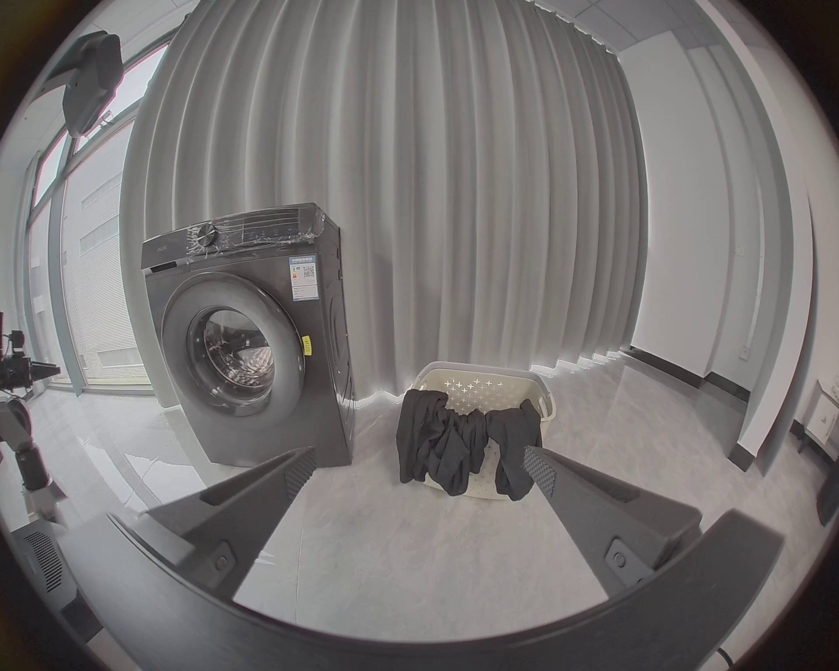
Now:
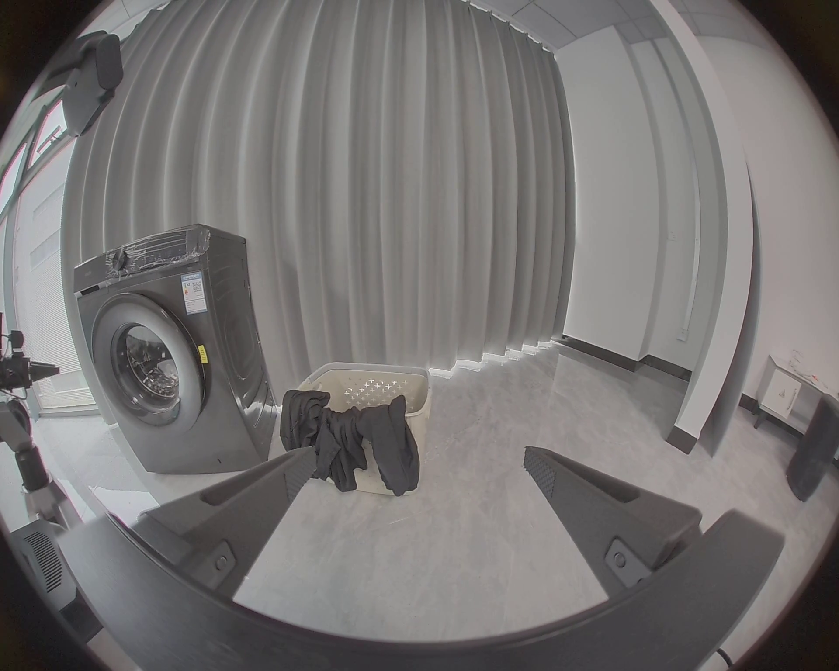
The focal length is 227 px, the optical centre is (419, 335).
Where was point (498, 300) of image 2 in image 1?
[576, 306]
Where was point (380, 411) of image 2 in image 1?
[512, 415]
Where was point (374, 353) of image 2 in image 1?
[457, 353]
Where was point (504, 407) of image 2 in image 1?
[585, 416]
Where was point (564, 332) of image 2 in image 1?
[632, 343]
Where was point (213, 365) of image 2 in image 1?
[317, 358]
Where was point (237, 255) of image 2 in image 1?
[335, 244]
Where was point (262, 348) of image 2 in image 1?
[349, 341]
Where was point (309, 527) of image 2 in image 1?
[407, 532]
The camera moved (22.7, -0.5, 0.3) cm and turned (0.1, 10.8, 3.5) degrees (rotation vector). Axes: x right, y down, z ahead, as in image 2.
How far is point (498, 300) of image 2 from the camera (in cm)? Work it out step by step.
In image 1: (576, 306)
Lens distortion: too large to triangulate
Estimated depth ~ 146.5 cm
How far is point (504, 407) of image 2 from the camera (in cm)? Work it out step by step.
In image 1: (585, 416)
Lens distortion: too large to triangulate
Estimated depth ~ 107.6 cm
